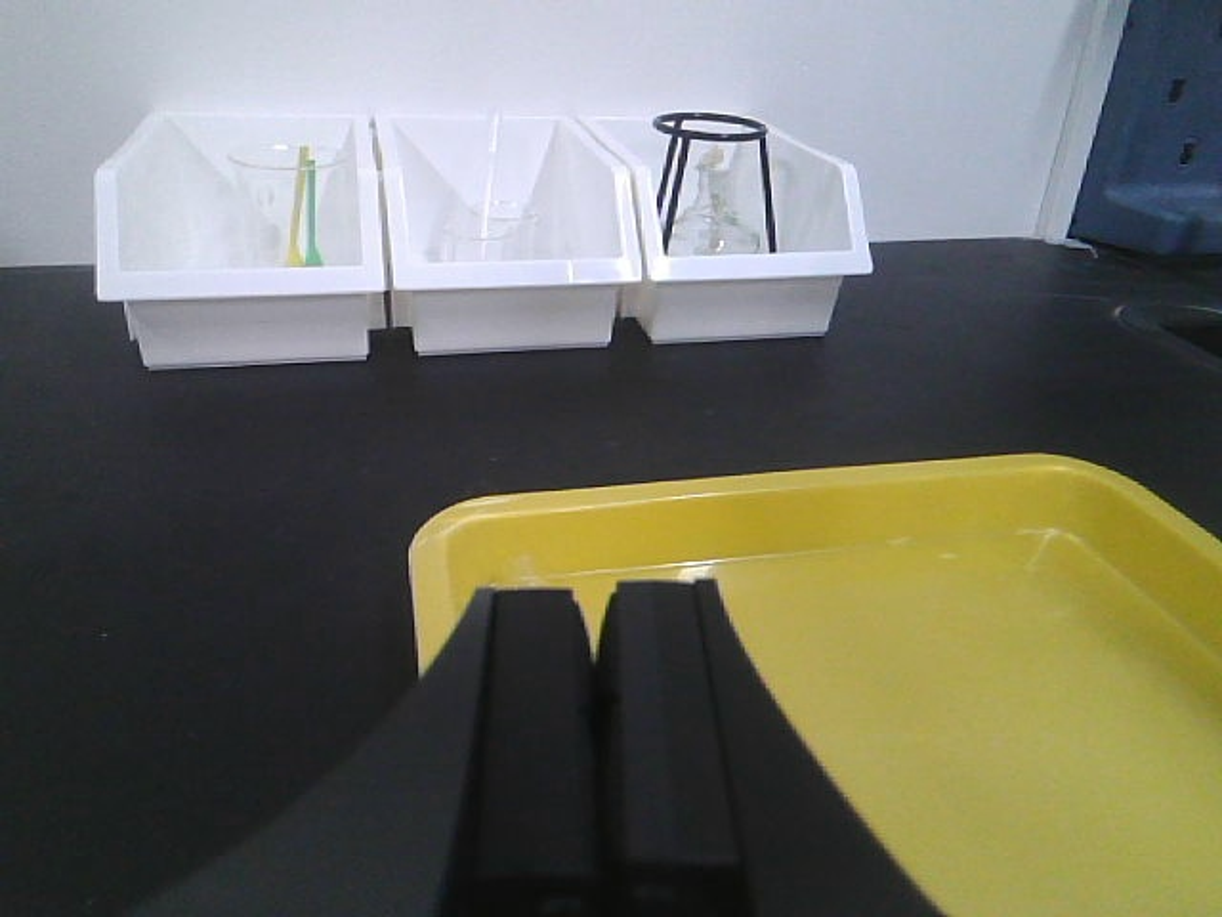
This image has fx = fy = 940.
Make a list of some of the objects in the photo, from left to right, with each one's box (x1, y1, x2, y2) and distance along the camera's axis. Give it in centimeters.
1. white plastic bin: [95, 113, 386, 369], 65.5 cm
2. clear glass beaker: [229, 143, 344, 267], 63.2 cm
3. yellow stirring rod: [286, 145, 309, 267], 66.9 cm
4. white plastic bin: [376, 117, 642, 353], 58.9 cm
5. yellow tray: [411, 457, 1222, 917], 37.6 cm
6. white plastic bin: [582, 117, 873, 344], 64.7 cm
7. clear glass flask: [668, 145, 760, 256], 70.9 cm

